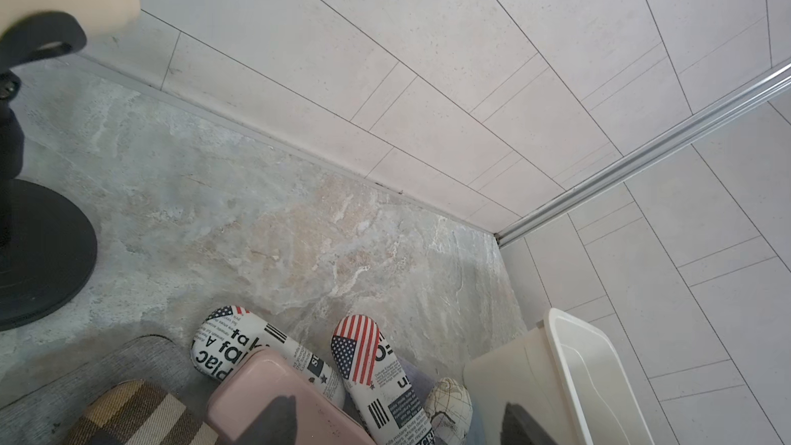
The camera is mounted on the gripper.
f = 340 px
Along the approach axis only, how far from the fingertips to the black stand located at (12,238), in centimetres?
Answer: 15.2cm.
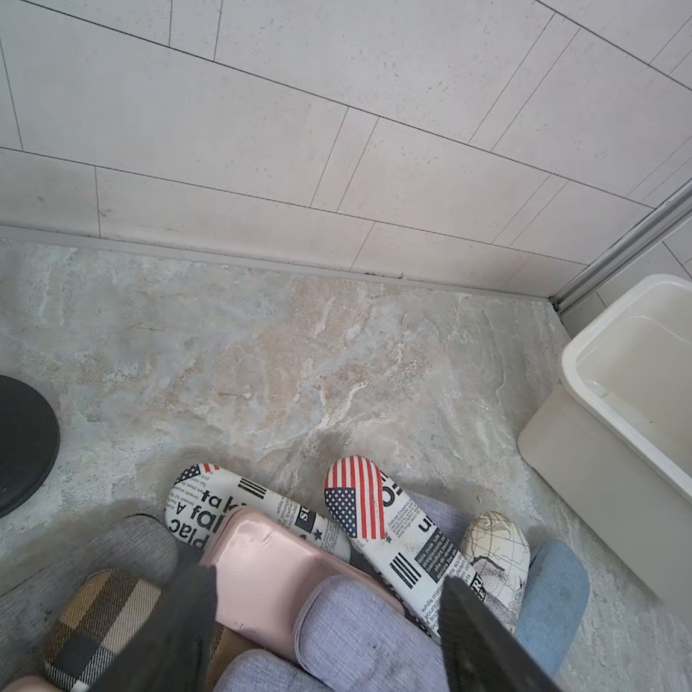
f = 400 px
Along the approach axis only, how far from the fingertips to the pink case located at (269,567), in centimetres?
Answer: 12.9cm.
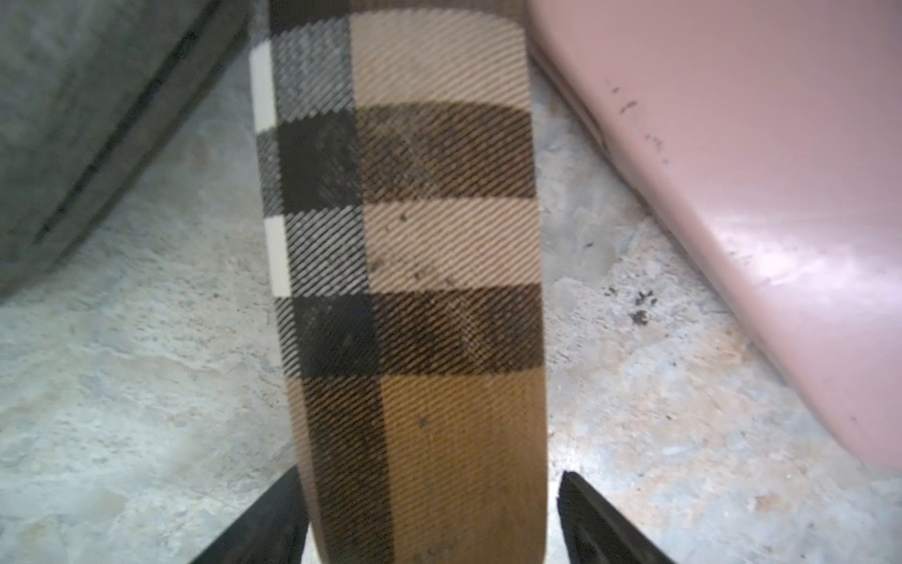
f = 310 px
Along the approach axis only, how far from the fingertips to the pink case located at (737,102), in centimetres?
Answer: 3.1cm.
